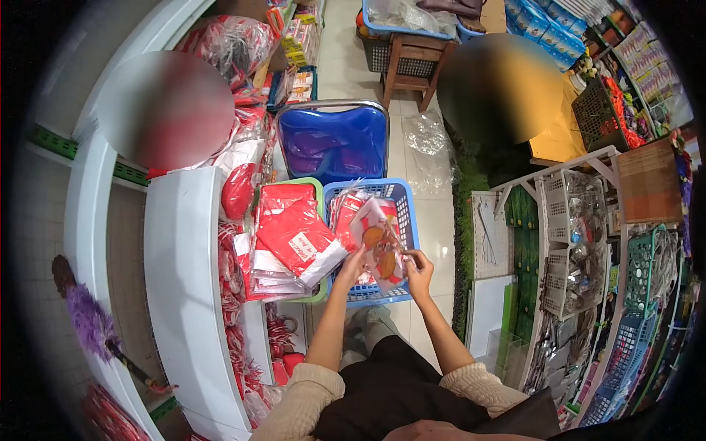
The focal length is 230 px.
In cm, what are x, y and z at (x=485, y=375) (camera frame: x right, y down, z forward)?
(23.2, 28.9, 30.4)

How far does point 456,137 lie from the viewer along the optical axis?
1284 millimetres

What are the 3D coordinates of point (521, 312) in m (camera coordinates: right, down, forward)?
(0.998, 0.565, 1.080)

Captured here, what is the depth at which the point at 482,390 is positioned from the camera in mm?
250

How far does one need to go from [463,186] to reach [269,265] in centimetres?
118.6

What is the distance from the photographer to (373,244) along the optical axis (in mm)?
599

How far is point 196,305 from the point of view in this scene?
469 mm

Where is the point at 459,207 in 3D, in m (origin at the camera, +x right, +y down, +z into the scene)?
(0.609, -0.094, 1.321)

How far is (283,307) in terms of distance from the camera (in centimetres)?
114.2

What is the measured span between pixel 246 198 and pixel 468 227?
3.943 ft

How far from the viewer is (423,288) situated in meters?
0.48

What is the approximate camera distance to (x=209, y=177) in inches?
19.77

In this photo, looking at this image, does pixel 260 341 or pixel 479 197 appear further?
pixel 479 197

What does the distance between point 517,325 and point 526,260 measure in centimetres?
42.4

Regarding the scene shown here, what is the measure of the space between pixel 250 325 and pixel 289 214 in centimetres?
53.6

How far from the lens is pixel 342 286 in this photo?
53.4 cm

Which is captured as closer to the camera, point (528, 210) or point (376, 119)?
point (376, 119)

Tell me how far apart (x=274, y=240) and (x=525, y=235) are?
52.82 inches

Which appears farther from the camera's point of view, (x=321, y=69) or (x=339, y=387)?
(x=321, y=69)

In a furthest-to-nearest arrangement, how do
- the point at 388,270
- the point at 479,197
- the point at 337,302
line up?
the point at 479,197 > the point at 388,270 > the point at 337,302

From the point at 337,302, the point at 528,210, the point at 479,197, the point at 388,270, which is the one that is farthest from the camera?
the point at 479,197

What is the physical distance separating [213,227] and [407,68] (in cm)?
117.3

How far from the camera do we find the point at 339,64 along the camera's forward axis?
4.638 ft
